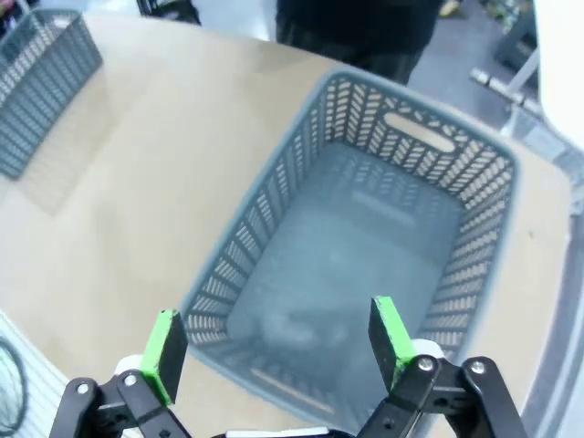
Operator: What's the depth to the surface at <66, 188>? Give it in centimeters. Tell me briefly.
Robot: The z-distance from the camera to the surface at <66, 188> is 42.3 centimeters.
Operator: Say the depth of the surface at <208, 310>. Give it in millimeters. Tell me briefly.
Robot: The camera is separated from the surface at <208, 310> by 294 millimeters.
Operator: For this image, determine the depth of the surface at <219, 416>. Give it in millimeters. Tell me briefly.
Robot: The distance from the camera to the surface at <219, 416> is 332 millimeters.
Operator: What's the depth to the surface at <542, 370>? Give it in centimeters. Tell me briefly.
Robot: The range from the camera to the surface at <542, 370> is 107.9 centimeters.
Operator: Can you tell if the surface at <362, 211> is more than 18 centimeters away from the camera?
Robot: yep
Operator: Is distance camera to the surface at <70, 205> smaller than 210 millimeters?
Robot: nope
